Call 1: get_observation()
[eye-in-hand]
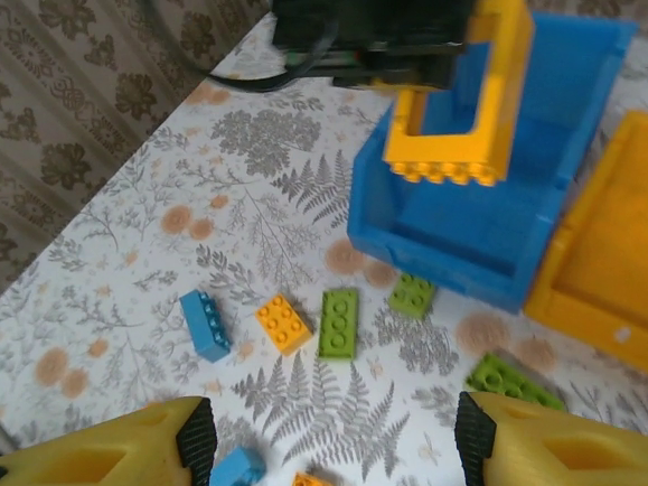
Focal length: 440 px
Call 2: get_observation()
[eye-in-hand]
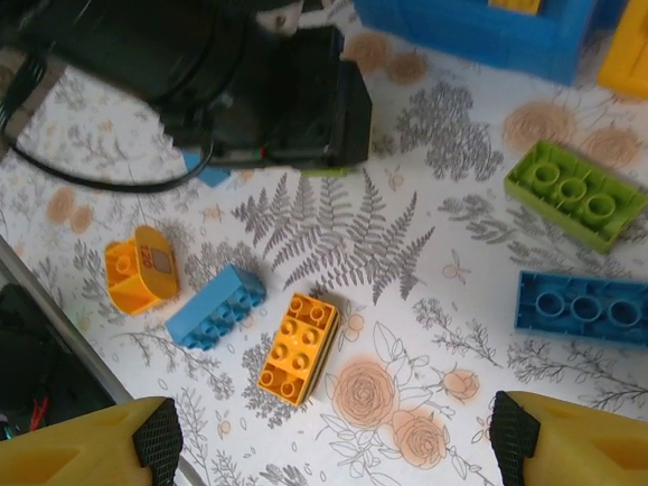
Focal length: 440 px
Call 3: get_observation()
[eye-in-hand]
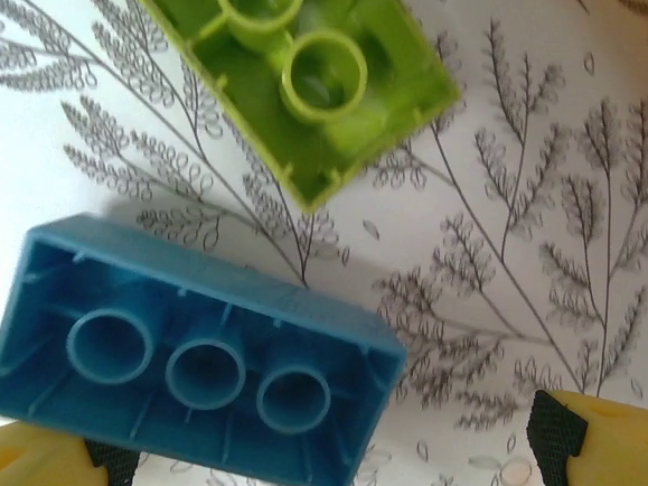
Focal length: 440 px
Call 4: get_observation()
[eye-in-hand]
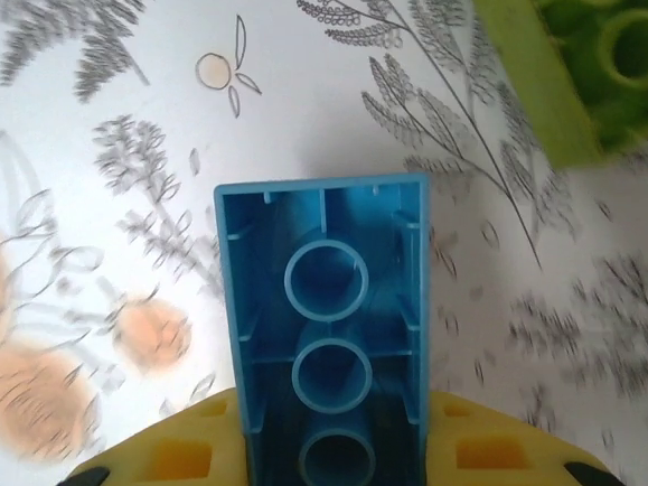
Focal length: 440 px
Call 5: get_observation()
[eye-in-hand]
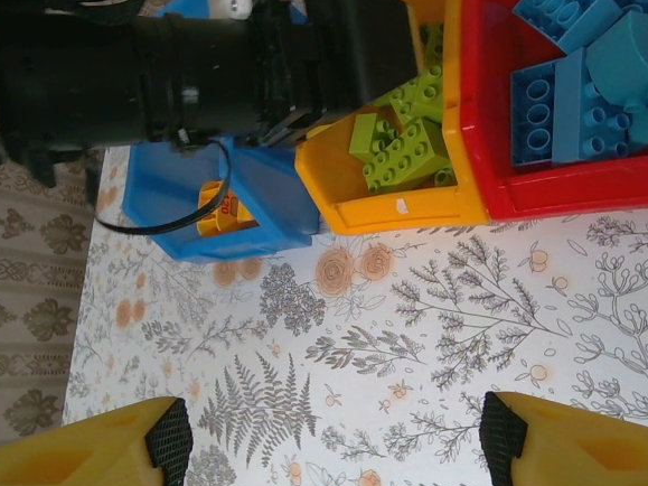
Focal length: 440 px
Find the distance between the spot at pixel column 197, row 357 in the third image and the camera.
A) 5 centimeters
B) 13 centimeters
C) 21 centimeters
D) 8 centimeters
D)
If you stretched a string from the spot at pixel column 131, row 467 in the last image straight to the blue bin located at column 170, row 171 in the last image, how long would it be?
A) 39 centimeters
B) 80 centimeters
A)
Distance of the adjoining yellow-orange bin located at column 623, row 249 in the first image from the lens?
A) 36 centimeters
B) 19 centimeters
A)
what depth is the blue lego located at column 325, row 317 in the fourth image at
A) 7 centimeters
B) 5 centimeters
A)
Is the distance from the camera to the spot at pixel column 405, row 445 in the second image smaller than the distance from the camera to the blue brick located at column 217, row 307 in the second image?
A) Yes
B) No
A)
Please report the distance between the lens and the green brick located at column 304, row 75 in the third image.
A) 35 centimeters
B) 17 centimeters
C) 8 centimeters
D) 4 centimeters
C)
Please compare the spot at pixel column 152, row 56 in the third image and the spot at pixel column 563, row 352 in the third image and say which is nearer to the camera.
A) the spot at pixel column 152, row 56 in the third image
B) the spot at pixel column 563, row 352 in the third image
A)
